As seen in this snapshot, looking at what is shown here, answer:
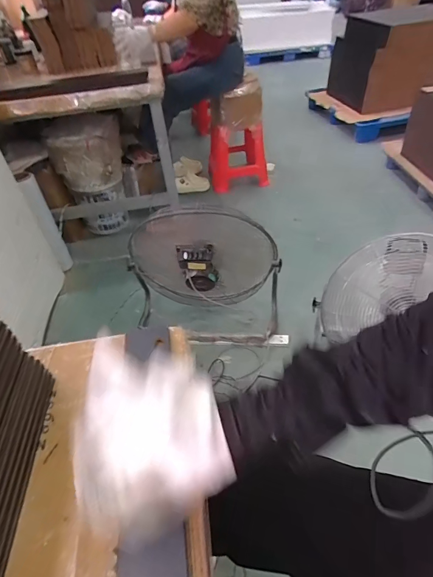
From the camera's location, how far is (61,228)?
5.592ft

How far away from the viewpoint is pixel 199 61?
1734 millimetres

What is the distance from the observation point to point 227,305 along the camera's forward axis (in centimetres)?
141.7

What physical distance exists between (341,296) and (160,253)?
63.7 centimetres

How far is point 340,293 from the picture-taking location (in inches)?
44.43

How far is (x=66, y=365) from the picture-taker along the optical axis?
1.559ft

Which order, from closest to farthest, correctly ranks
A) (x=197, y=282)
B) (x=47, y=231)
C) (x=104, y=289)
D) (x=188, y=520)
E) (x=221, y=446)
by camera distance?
(x=221, y=446), (x=188, y=520), (x=197, y=282), (x=47, y=231), (x=104, y=289)

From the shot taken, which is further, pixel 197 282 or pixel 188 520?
pixel 197 282

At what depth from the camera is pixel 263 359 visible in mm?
1363

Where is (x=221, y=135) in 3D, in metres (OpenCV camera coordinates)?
(0.031, -0.916, 2.110)

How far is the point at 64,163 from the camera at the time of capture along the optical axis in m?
1.624

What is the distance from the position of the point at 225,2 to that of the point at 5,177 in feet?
3.651

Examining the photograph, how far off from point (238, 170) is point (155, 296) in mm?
1129

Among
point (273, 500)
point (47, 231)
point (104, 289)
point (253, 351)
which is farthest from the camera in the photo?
point (104, 289)

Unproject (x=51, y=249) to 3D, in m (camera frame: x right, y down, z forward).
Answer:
(-0.742, -0.174, 1.583)

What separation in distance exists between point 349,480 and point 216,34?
180.0 cm

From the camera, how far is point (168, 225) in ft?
3.795

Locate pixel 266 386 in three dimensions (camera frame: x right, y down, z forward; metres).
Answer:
(0.181, 0.359, 1.289)

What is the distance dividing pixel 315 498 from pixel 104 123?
1722 millimetres

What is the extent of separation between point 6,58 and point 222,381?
1701mm

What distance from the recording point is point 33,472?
387mm

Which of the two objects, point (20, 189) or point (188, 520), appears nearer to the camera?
point (188, 520)
